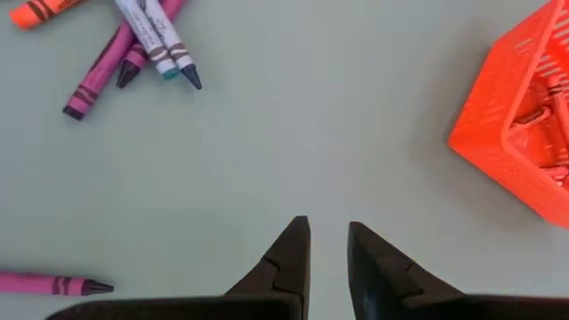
Operator: Give me the depth of the pink crayon at (42, 284).
Robot: 146 mm
Operator: What lateral offset separates the pink crayon at (42, 284) from the gripper's fingertips?
Robot: Left 128 mm
